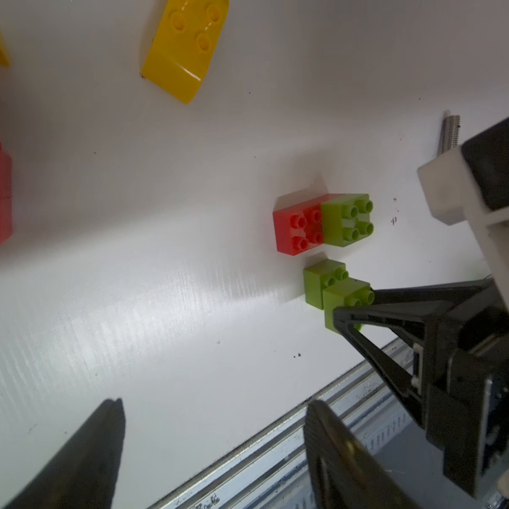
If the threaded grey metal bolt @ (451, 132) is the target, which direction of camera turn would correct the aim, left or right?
Right.
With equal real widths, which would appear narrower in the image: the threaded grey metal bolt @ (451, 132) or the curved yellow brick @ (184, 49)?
The threaded grey metal bolt.
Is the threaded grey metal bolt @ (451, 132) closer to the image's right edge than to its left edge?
Yes.
